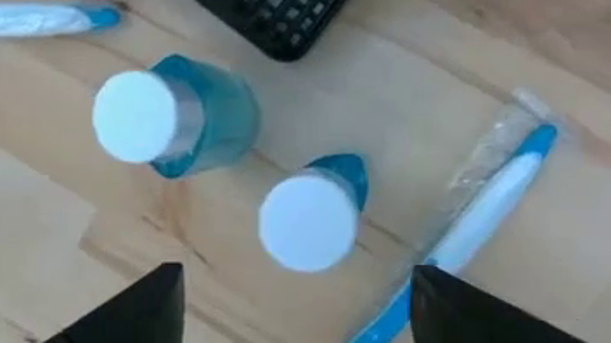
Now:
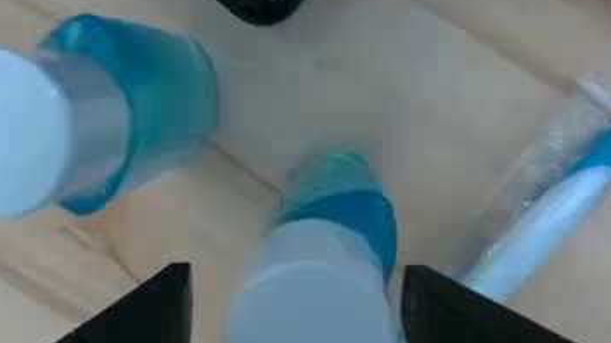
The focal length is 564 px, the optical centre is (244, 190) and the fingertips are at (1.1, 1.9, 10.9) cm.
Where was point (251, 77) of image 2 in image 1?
[278, 99]
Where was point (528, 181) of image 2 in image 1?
[482, 166]
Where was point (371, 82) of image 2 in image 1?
[364, 99]
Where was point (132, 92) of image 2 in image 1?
[205, 100]
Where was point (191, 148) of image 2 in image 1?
[239, 150]
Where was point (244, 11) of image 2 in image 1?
[272, 52]
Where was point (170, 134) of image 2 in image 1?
[225, 134]
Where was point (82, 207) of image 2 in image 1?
[171, 170]
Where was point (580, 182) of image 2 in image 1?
[519, 165]
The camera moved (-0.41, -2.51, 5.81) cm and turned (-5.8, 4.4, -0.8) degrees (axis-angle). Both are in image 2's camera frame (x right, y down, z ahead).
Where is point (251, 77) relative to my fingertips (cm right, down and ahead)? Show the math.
Same point in image 1: (278, 99)
Lens distortion: small
Corrected for the turn = (278, 99) rotated by (5.8, -4.4, 0.8) degrees = (237, 40)
Disparity in y = 40 - 77 = -37 px
Pixels from centre = 40 - 190 = -150 px
Depth = (focal length · move down - pixels from centre · move ahead) / disparity = (564 · (-2.51) - (-150) · 5.81) / (-37) = (-1415.64 - (-871.5)) / (-37) = -544.14 / (-37) = 14.7 cm
Right of the camera = (x - centre x) · depth / focal length = (251 - 244) · 14.7 / 564 = 0.2 cm
Down from the camera = (y - centre y) · depth / focal length = (77 - 190) · 14.7 / 564 = -2.9 cm
From the fingertips = (right, down, depth) - fingertips = (0.2, -2.9, 14.7) - (1.1, 1.9, 10.9) = (-0.9, -4.8, 3.8) cm
If I closed now, would that point be between the fingertips? no
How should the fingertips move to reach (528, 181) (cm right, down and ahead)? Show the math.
Same point in image 1: (482, 166)
Lens distortion: small
Corrected for the turn = (482, 166) rotated by (5.8, -4.4, 0.8) degrees = (435, 113)
Disparity in x = 435 - 528 = -93 px
Pixels from centre = 435 - 244 = 191 px
Depth = (focal length · move right - pixels from centre · move ahead) / disparity = (564 · (-0.41) - 191 · 5.81) / (-93) = (-231.24 - 1109.71) / (-93) = -1340.95 / (-93) = 14.4 cm
Right of the camera = (x - centre x) · depth / focal length = (528 - 244) · 14.4 / 564 = 7.3 cm
Down from the camera = (y - centre y) · depth / focal length = (181 - 190) · 14.4 / 564 = -0.2 cm
From the fingertips = (right, down, depth) - fingertips = (7.3, -0.2, 14.4) - (1.1, 1.9, 10.9) = (6.2, -2.1, 3.5) cm
If I closed now, would that point be between the fingertips? no
